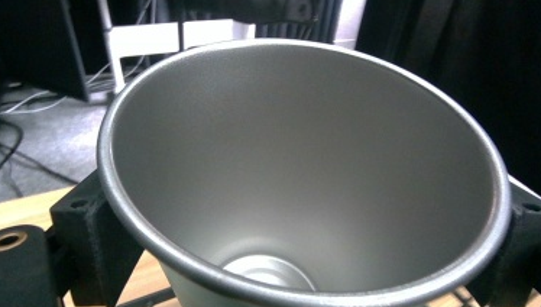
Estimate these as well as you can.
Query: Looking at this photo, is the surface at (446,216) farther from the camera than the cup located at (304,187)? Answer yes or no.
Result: no
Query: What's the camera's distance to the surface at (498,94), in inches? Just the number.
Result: 46.4
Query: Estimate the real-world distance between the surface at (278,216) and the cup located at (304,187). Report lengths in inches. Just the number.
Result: 0.9
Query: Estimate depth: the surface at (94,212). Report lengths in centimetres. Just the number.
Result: 6.4
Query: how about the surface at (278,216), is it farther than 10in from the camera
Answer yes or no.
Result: no
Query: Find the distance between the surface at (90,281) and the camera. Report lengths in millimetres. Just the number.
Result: 70
